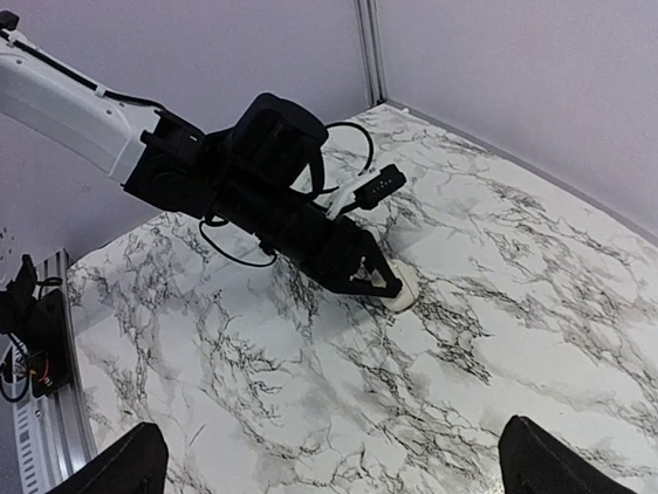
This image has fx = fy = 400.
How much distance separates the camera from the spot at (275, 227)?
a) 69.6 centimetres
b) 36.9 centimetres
b)
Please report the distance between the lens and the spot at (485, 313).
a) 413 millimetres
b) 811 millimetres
a)
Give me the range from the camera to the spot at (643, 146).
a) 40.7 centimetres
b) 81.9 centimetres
a)
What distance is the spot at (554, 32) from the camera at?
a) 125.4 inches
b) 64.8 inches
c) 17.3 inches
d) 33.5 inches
c)
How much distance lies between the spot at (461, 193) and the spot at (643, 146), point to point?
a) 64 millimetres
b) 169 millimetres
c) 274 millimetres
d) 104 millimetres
c)
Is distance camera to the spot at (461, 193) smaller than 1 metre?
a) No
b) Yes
b)
